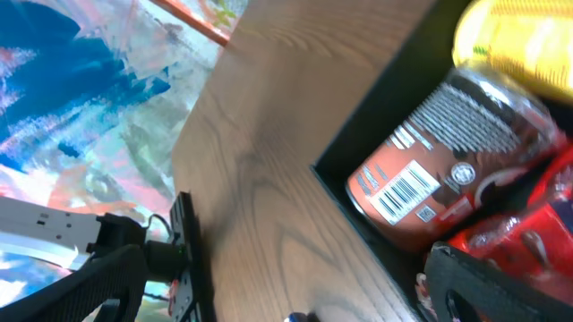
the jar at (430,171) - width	0.063m.
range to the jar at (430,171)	0.160m.
